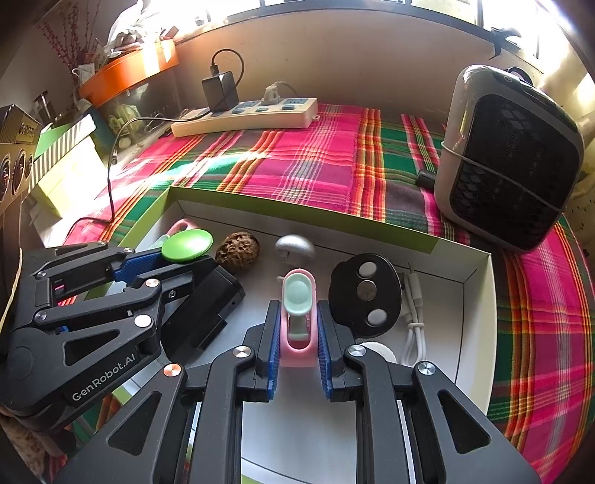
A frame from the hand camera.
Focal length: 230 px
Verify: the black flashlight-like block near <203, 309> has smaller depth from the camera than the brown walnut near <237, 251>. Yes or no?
yes
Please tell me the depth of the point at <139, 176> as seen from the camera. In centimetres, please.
~27.1 centimetres
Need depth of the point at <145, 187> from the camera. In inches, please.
~9.7 inches
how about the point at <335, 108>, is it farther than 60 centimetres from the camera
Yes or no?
no
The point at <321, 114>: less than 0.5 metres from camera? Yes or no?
yes
